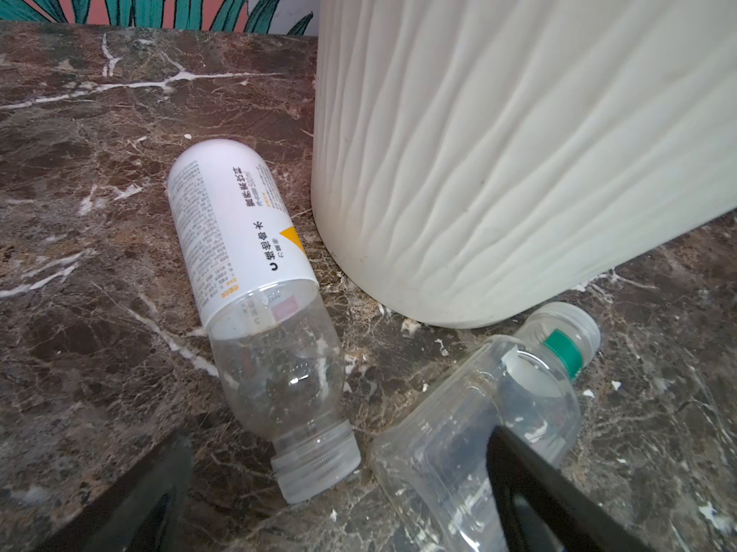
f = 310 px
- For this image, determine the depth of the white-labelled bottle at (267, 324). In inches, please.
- approx. 5.9 in
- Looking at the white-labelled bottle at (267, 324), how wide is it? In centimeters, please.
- approx. 5.9 cm
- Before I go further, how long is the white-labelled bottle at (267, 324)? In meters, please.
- approx. 0.181 m
